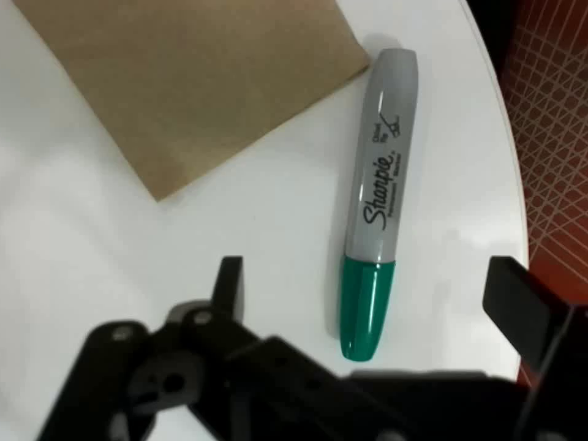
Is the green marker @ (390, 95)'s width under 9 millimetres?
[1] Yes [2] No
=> [2] No
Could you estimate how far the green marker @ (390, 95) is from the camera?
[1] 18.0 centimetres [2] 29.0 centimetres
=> [1] 18.0 centimetres
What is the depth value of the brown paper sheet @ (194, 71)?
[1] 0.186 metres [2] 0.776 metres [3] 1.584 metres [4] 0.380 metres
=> [1] 0.186 metres
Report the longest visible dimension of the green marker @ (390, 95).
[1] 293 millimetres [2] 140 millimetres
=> [2] 140 millimetres
